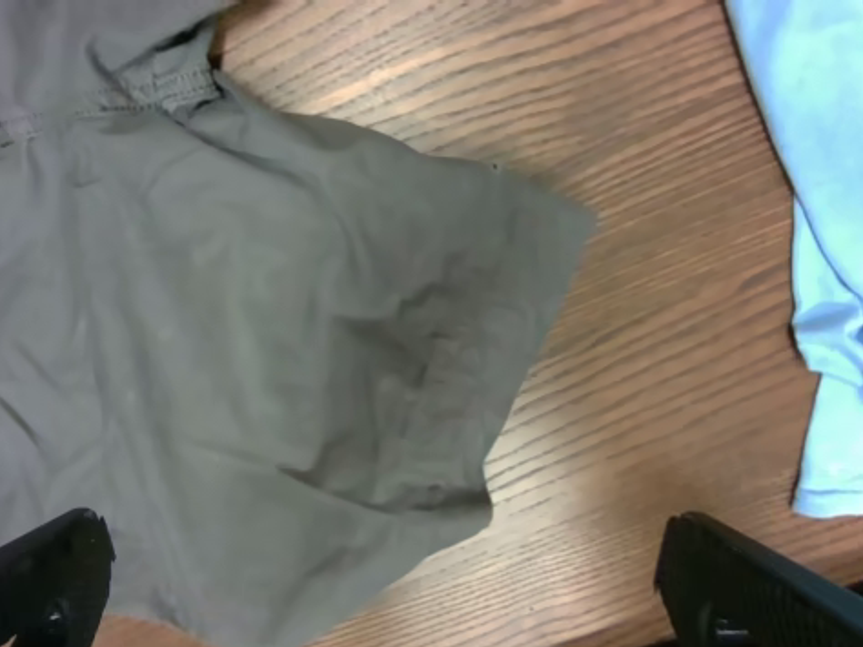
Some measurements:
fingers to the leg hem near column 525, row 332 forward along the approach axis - 21.5 cm
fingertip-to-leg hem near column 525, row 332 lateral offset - Right by 7.4 cm
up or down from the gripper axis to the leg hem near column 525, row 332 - Down
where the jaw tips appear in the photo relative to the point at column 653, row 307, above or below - Below
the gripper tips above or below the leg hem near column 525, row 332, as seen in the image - Below
